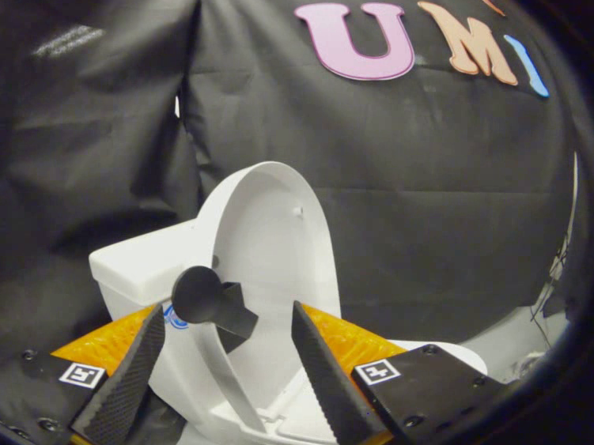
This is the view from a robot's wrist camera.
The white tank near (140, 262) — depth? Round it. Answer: 20 centimetres
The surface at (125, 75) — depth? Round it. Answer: 34 centimetres
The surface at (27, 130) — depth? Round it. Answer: 19 centimetres
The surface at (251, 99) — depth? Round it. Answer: 58 centimetres
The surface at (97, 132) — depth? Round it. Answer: 30 centimetres
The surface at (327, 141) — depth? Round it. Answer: 60 centimetres
